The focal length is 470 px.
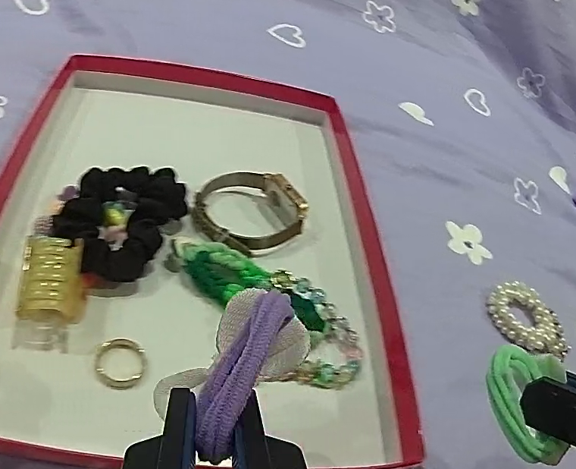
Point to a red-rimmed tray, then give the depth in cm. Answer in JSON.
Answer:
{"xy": [155, 68], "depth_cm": 33.2}

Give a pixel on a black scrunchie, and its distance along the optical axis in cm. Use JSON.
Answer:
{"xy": [129, 214], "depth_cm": 23.9}

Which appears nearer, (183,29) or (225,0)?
(183,29)

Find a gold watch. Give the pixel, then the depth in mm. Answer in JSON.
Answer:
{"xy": [254, 210], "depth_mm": 291}

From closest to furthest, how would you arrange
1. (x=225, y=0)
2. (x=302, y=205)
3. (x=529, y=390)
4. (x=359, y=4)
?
1. (x=529, y=390)
2. (x=302, y=205)
3. (x=225, y=0)
4. (x=359, y=4)

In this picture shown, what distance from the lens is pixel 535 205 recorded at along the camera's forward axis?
431mm

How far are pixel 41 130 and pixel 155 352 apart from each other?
0.544 feet

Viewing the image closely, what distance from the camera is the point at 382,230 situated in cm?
31.7

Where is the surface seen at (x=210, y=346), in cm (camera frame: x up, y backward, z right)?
(-5.3, -21.8, -3.7)

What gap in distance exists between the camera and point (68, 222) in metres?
0.216

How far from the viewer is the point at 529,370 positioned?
157 mm

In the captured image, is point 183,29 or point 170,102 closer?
point 170,102

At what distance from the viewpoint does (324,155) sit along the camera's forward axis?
0.355 m

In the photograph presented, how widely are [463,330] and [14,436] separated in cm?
25.9

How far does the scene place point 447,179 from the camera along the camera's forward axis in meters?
0.386

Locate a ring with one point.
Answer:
(120, 362)

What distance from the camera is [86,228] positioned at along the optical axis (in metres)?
0.219

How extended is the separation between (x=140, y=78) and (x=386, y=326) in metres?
0.253

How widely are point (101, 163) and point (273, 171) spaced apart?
116 millimetres

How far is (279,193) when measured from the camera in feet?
0.920

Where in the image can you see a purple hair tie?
(244, 358)

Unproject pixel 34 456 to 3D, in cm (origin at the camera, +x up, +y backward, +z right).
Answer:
(-8.3, -14.3, -9.4)

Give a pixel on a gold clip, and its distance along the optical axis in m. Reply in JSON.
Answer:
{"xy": [51, 280], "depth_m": 0.182}
